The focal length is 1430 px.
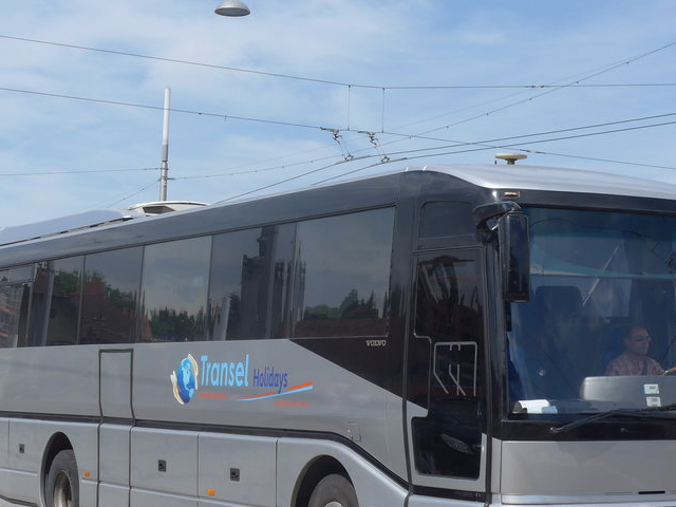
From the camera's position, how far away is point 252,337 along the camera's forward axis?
41.3ft

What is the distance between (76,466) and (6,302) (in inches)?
133

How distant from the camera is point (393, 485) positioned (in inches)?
407

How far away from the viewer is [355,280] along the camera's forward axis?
36.8 feet

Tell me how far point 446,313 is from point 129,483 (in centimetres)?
574

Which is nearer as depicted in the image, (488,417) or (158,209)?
(488,417)

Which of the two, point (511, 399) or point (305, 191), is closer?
point (511, 399)

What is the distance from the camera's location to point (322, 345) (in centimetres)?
1146

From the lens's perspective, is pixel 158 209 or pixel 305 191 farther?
pixel 158 209

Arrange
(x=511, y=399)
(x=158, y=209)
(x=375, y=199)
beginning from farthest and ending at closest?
(x=158, y=209)
(x=375, y=199)
(x=511, y=399)

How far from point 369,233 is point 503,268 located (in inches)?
86.2

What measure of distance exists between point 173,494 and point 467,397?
4873 mm

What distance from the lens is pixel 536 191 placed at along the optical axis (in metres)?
9.92

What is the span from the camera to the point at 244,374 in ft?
41.3

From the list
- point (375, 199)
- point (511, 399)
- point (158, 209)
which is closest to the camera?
point (511, 399)

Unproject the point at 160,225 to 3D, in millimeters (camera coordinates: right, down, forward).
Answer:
(-1830, -287, 14761)

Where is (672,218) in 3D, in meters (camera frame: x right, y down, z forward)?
(2.41, -0.26, 10.27)

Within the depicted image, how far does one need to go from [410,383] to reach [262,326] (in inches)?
98.0

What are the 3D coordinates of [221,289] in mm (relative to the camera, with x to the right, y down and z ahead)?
(-1081, 338, 13270)

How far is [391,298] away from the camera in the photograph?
35.1ft

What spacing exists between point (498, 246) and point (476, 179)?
67 cm

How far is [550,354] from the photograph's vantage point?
9577 mm

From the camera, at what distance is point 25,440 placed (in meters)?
17.3
